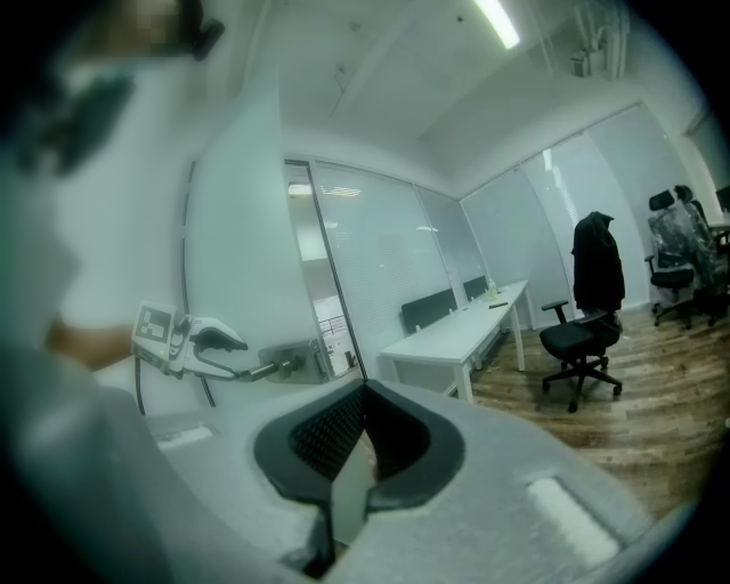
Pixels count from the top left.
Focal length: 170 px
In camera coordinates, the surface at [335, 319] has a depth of 40.1 in.
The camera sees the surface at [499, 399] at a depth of 41.1 in.
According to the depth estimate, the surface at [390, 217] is 58.5 in from the camera.
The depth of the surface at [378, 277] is 49.6 in.
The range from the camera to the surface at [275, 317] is 33.0 in.
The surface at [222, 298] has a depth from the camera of 28.1 in.
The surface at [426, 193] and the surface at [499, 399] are 91.6 in apart.
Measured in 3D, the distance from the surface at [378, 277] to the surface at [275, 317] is 29.3 in.
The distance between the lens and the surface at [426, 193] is 76.4 in.
